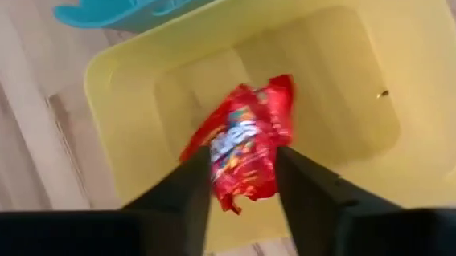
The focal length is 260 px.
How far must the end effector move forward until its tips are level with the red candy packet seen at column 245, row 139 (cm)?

4.5

